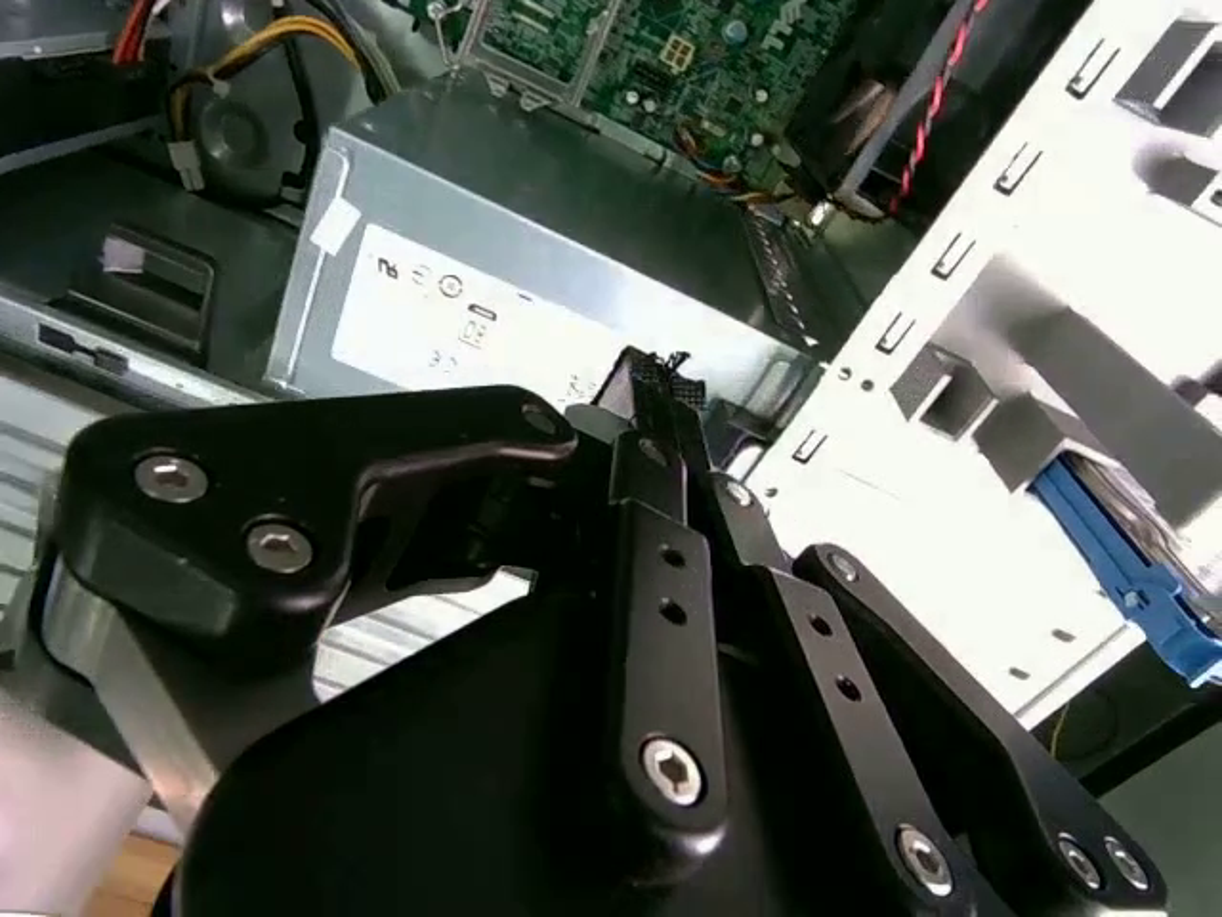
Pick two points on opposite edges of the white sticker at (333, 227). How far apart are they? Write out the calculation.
Real size: about 1.5 cm
Opposite edges: (321, 247), (351, 202)
Apparent size = sqrt((351 - 321)^2 + (247 - 202)^2) = 54 px
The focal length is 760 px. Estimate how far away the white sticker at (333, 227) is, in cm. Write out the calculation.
Distance = focal length * real size / apparent size = 760 * 1.5 / 54 = 21.1 cm
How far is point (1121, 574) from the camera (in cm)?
29.6
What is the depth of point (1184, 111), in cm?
28.3
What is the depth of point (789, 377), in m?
0.211
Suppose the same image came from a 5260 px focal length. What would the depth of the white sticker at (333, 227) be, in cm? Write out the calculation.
Distance = focal length * real size / apparent size = 5260 * 1.5 / 54 = 146.1 cm
